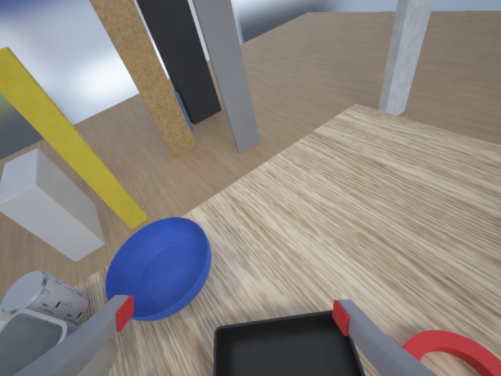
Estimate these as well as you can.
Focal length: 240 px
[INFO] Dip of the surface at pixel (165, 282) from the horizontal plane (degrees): 0
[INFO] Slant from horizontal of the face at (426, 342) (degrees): 0
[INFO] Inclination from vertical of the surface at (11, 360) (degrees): 0
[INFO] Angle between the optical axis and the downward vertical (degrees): 47
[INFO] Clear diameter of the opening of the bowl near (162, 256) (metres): 0.191
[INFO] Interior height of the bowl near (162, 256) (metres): 0.057
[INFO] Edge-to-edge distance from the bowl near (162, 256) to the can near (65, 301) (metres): 0.078
